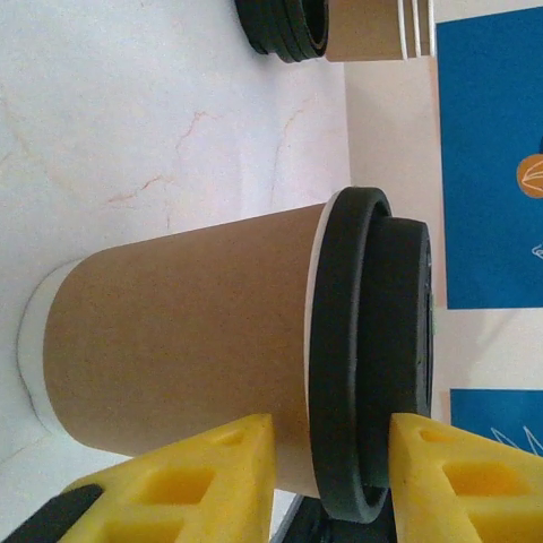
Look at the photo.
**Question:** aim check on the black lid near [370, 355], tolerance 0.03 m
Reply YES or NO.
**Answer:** YES

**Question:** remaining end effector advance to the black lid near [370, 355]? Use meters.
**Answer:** Roughly 0.009 m

